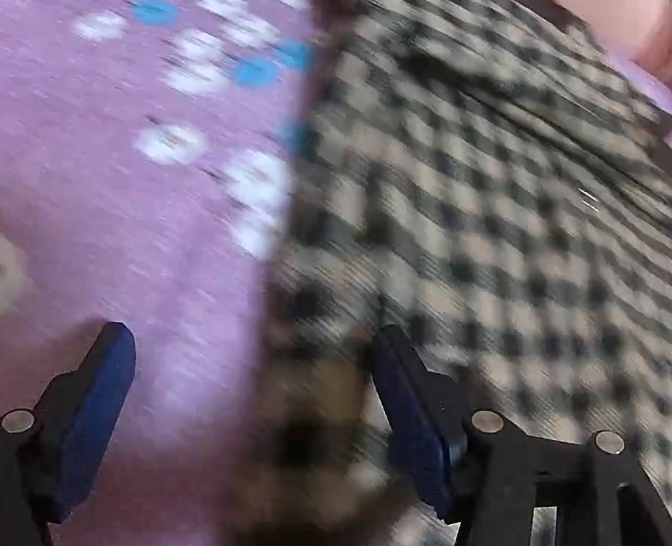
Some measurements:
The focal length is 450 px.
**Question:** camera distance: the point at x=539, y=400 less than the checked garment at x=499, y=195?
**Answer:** Yes.

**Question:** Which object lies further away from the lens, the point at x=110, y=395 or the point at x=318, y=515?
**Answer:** point at x=318, y=515

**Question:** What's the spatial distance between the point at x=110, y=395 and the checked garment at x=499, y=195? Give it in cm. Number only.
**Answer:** 20.1

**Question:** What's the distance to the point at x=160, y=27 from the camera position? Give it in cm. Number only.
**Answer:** 17.0

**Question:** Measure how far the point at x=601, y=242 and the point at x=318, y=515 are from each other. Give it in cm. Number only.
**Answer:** 23.3

